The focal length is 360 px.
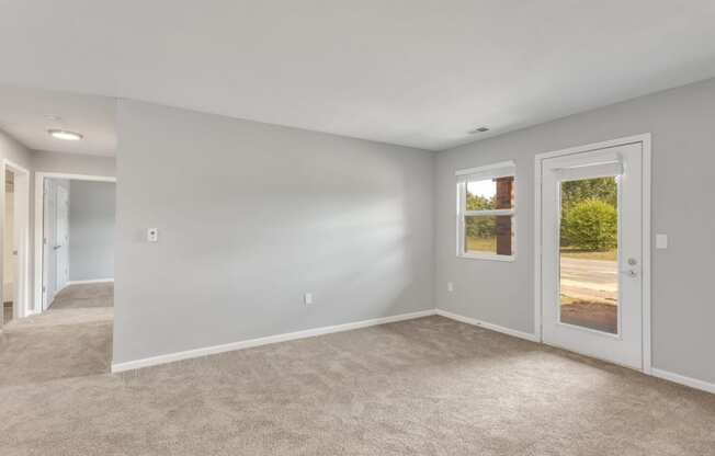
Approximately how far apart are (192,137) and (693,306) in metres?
4.63

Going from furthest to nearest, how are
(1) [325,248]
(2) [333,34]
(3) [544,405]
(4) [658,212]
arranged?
(1) [325,248] > (4) [658,212] > (3) [544,405] > (2) [333,34]

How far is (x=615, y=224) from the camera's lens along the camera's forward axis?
11.3ft

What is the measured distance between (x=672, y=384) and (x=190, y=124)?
483cm

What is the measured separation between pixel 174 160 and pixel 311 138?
153cm

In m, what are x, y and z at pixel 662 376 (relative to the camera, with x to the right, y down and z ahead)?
(2.56, 1.25, 3.06)

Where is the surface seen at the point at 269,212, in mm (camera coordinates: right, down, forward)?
(-983, -177, 4062)

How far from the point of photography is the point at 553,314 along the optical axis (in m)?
3.92

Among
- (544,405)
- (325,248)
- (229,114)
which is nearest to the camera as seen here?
(544,405)

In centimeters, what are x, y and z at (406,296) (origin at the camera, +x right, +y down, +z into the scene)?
(69, 97, 514)

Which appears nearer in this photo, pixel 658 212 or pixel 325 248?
pixel 658 212

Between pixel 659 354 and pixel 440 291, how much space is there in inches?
104

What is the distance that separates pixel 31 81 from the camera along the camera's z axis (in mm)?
2875

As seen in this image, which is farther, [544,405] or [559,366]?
[559,366]

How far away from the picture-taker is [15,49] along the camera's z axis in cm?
237

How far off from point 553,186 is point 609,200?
21.6 inches

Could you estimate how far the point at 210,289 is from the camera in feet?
12.1

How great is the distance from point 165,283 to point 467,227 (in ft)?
12.4

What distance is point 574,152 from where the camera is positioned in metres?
3.71

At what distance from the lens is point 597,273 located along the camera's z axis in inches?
141

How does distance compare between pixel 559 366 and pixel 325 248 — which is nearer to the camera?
pixel 559 366

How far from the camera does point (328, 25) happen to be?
6.99ft

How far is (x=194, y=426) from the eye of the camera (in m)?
2.34
